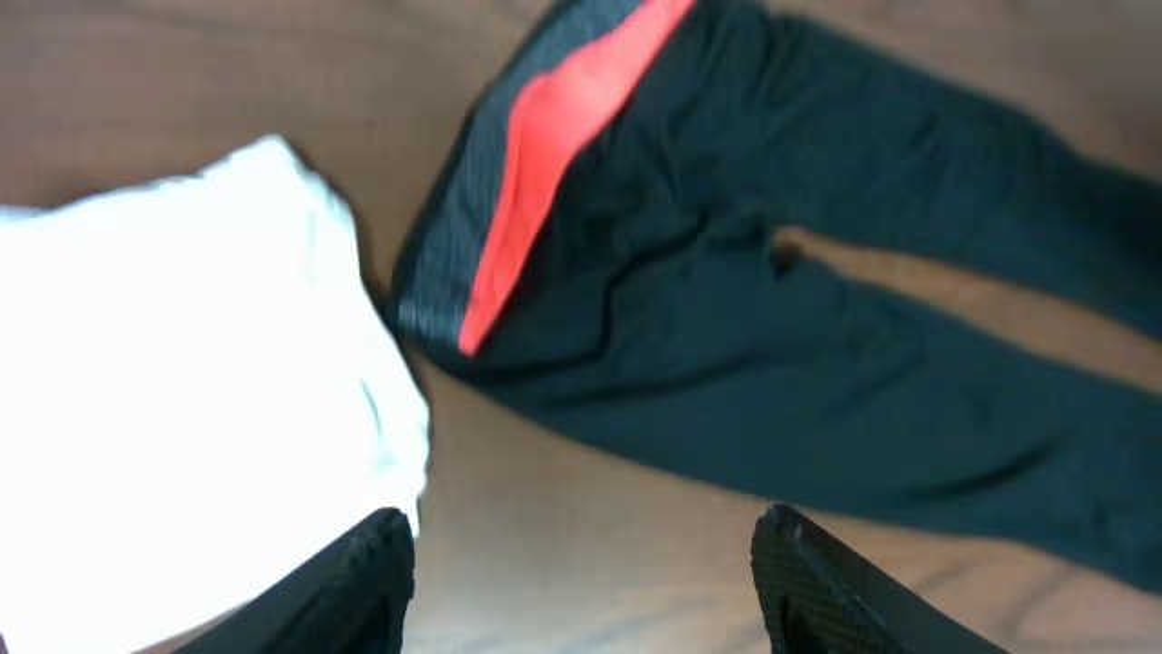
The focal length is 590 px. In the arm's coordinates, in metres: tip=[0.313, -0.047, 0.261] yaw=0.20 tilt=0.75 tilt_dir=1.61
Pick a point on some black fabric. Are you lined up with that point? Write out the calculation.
Black fabric: at (732, 366)
Spot straight below the gripper: (514, 507)
Error right in the image ≈ 0.139 m
Error up in the image ≈ 0.090 m
Image right, in the arm's axes = (cos(yaw), sin(yaw)) = (cos(0.20), sin(0.20)) = (0.980, 0.199)
Image up, in the arm's axes = (-sin(yaw), cos(yaw)) = (-0.199, 0.980)
Move = error right × image right + error up × image up = 0.139 × (0.980, 0.199) + 0.090 × (-0.199, 0.980) = (0.118, 0.116) m
Target = tip + move = (0.313, -0.047) + (0.118, 0.116) = (0.431, 0.069) m
Length of the move = √(0.118² + 0.116²) = 0.165 m
Lined up (within 0.02 m)? 0.165 ≥ 0.02, so no
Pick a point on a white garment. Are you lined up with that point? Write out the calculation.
White garment: at (215, 409)
Spot straight below the gripper: (514, 507)
Error right in the image ≈ -0.145 m
Error up in the image ≈ 0.044 m
Image right, in the arm's axes = (cos(yaw), sin(yaw)) = (cos(0.20), sin(0.20)) = (0.980, 0.199)
Image up, in the arm's axes = (-sin(yaw), cos(yaw)) = (-0.199, 0.980)
Move = error right × image right + error up × image up = -0.145 × (0.980, 0.199) + 0.044 × (-0.199, 0.980) = (-0.151, 0.014) m
Target = tip + move = (0.313, -0.047) + (-0.151, 0.014) = (0.162, -0.033) m
Length of the move = √((-0.151)² + 0.014²) = 0.152 m
Lined up (within 0.02 m)? 0.152 ≥ 0.02, so no
